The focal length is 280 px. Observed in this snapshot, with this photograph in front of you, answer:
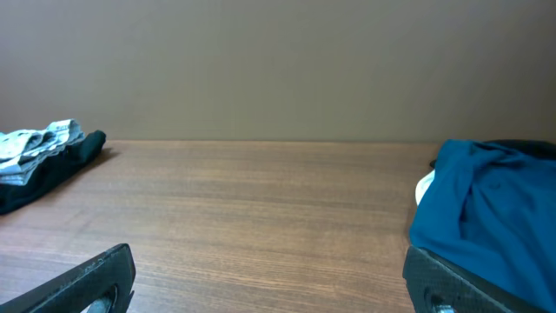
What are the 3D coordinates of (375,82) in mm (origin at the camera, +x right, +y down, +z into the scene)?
(196, -144, 550)

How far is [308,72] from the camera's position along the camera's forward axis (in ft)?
1.848

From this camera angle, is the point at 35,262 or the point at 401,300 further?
the point at 35,262

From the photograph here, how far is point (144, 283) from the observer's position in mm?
315

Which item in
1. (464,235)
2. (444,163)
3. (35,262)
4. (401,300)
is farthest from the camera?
(444,163)

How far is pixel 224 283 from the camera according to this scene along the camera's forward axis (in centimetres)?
30.8

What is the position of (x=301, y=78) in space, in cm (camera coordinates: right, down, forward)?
(5.2, -15.6, 57.2)

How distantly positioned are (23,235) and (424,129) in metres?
0.717

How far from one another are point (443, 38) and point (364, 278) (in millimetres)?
438

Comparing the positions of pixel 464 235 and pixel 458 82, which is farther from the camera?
pixel 458 82

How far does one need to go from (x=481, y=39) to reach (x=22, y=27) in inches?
36.88

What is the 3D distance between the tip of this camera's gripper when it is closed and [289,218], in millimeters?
309

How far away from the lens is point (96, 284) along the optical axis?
0.074 m

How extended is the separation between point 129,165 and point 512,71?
0.754 metres

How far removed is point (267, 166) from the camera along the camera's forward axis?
1.779 feet

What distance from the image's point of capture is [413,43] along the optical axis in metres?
0.506

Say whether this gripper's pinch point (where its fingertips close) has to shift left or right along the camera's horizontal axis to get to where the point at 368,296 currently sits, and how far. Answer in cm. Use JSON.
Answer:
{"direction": "right", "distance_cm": 9.4}

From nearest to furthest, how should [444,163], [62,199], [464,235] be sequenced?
[464,235], [444,163], [62,199]

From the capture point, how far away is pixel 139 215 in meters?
0.430

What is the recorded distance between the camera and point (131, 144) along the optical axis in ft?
2.263

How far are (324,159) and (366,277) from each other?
279 mm

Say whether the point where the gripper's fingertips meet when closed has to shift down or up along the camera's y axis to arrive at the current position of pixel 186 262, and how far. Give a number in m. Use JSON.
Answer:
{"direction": "down", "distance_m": 0.093}

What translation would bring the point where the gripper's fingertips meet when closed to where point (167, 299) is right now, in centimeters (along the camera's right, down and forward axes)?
(-11.4, 11.6, 19.9)

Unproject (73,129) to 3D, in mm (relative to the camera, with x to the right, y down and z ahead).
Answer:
(-429, -54, 593)

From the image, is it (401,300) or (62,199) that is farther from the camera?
(62,199)

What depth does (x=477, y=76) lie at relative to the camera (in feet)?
1.687

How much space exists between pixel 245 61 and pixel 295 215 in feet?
1.108
